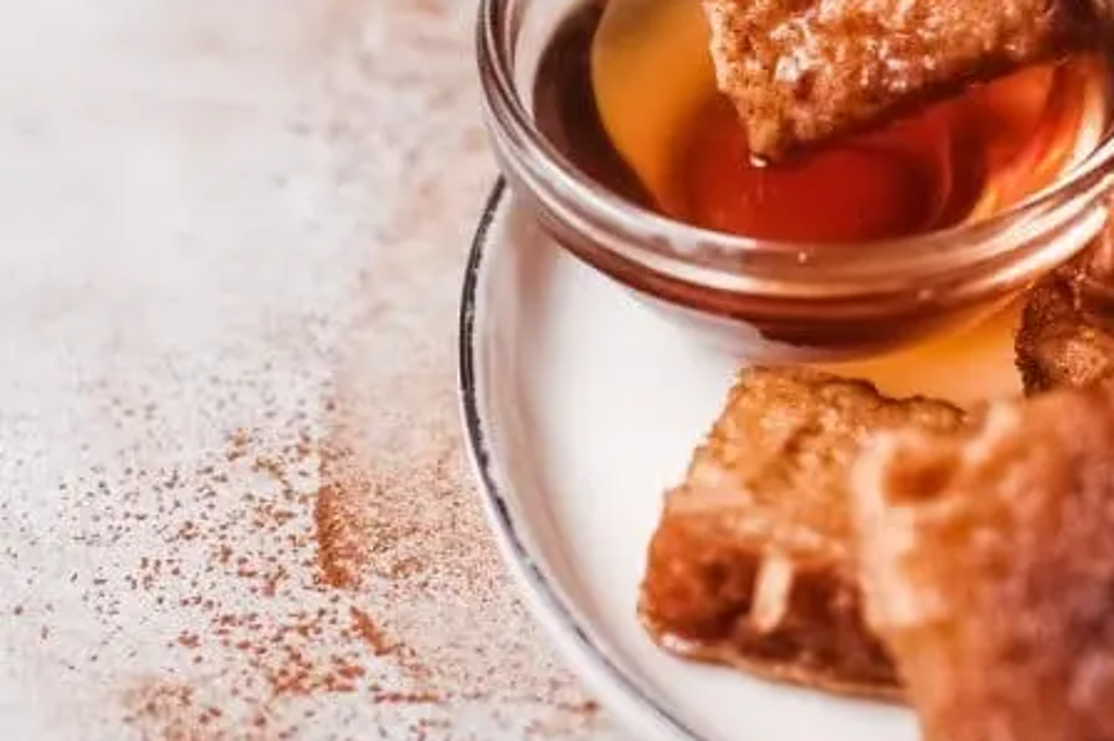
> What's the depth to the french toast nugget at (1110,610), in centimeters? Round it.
Around 37 cm.
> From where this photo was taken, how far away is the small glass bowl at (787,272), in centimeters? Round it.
Maybe 41 cm.
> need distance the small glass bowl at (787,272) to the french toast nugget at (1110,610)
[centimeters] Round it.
Around 6 cm.
